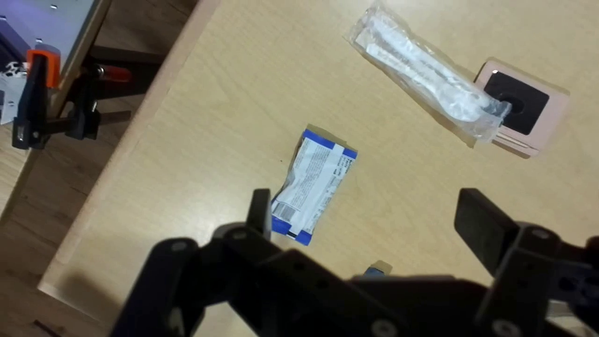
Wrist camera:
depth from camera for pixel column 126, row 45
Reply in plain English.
From where the picture was taken, pixel column 126, row 45 is about 1151 millimetres away.
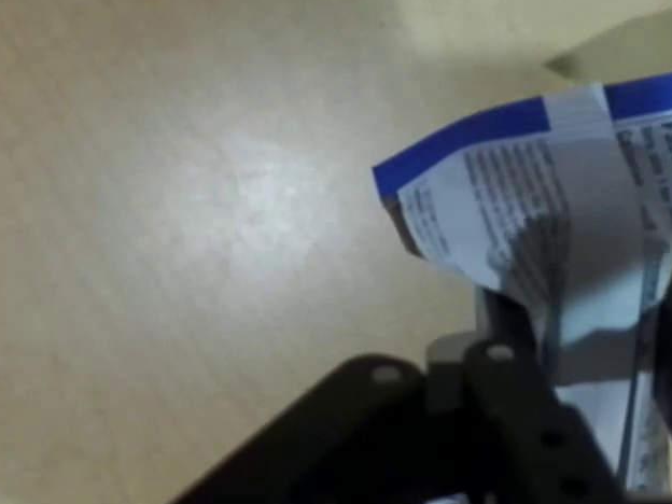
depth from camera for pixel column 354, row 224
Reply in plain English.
From where the picture was taken, pixel column 354, row 224 is about 246 millimetres away.
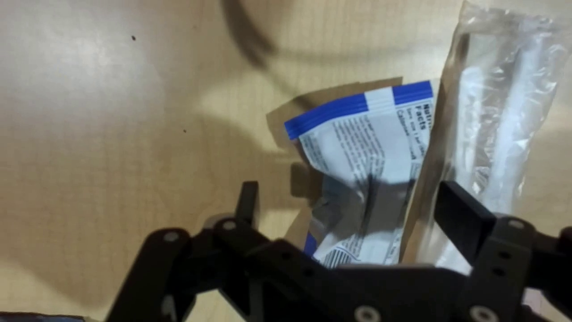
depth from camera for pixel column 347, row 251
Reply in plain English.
From where the picture was taken, pixel column 347, row 251 is about 176 millimetres away.
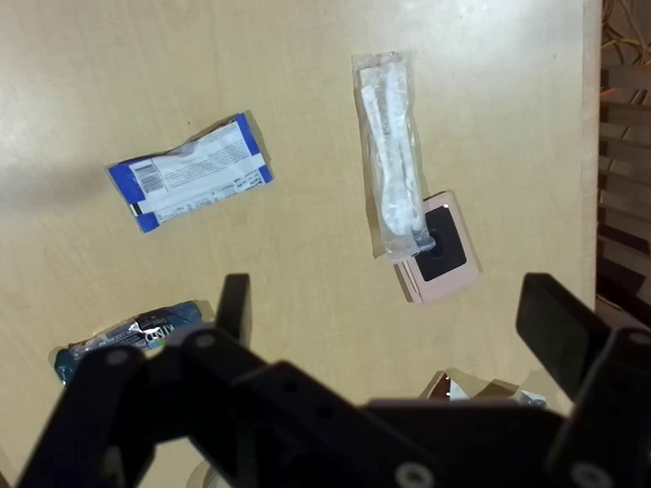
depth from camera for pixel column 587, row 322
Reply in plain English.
From where the picture was taken, pixel column 587, row 322 is about 132 millimetres away.
